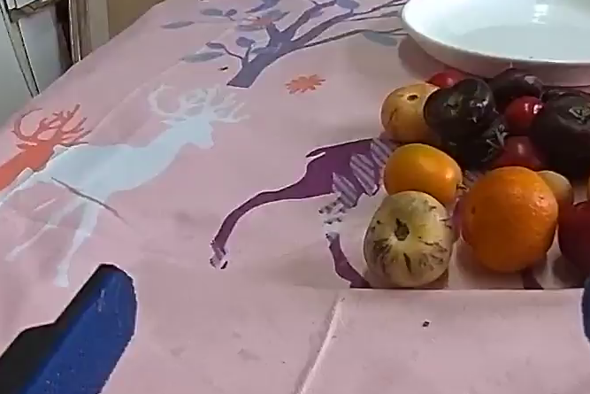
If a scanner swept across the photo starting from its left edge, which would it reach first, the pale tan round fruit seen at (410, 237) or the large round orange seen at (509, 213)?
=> the pale tan round fruit
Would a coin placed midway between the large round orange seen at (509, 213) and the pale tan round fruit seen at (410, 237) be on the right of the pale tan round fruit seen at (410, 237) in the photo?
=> yes
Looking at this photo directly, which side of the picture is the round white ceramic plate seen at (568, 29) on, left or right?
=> right
